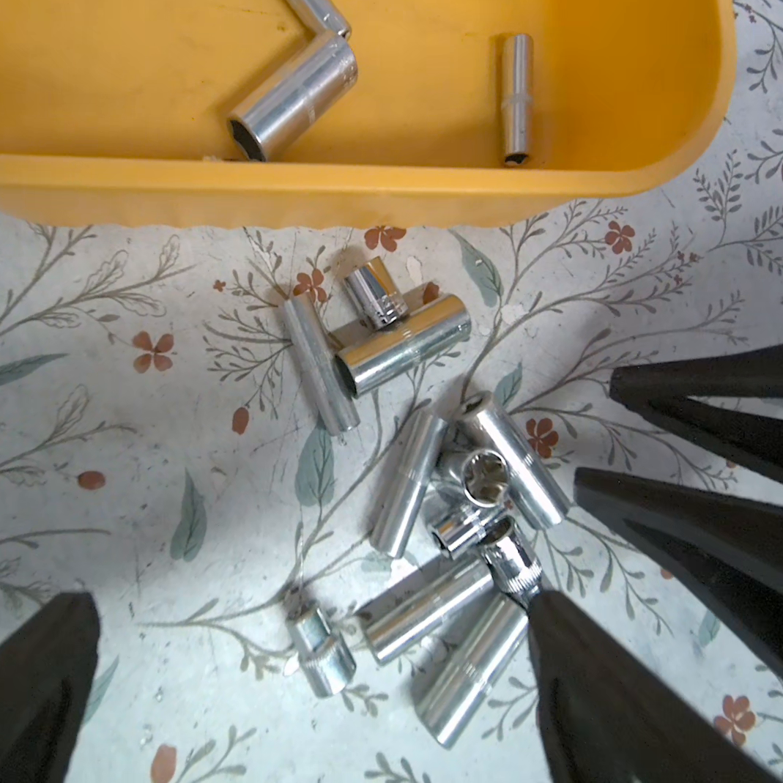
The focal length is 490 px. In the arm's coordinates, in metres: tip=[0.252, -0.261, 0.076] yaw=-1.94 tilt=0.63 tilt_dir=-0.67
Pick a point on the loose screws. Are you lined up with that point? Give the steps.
Loose screws: at (420, 483)
Spot straight below the gripper: (280, 528)
Offset right in the image ≈ 0.049 m
Offset up in the image ≈ 0.012 m
Image right, in the arm's axes = (cos(yaw), sin(yaw)) = (cos(-1.94), sin(-1.94)) = (-0.361, -0.933)
Image up, in the arm's axes = (-sin(yaw), cos(yaw)) = (0.933, -0.361)
Move = offset right × image right + offset up × image up = 0.049 × (-0.361, -0.933) + 0.012 × (0.933, -0.361) = (-0.006, -0.050) m
Goal = tip + move = (0.252, -0.261) + (-0.006, -0.050) = (0.246, -0.311) m
Length of the move = √((-0.006)² + (-0.050)²) = 0.050 m
Lined up (within 0.02 m)? 0.050 ≥ 0.02, so no
